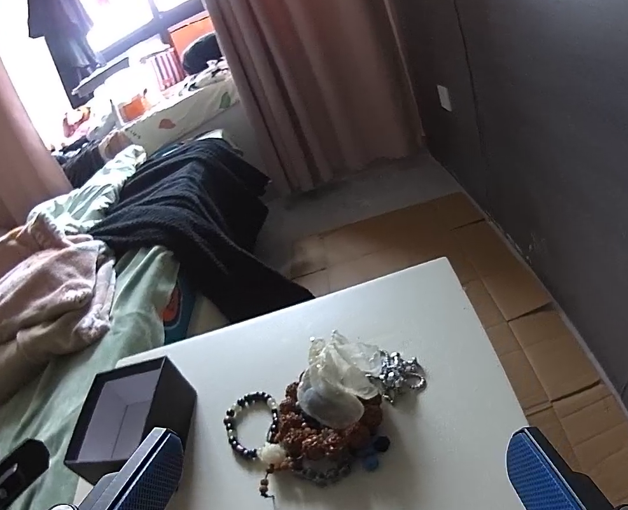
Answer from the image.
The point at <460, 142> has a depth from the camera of 1.20 m.
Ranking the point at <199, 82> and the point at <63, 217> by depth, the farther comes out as the point at <199, 82>.
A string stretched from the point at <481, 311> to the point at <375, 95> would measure 1.02 m.
